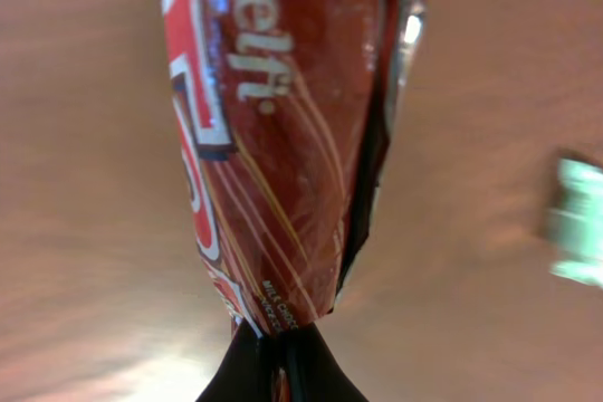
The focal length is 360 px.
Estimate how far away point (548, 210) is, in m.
0.264
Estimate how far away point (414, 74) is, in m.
0.256
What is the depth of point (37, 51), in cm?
23.2
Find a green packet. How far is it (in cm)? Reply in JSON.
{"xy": [590, 217], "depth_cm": 26.7}
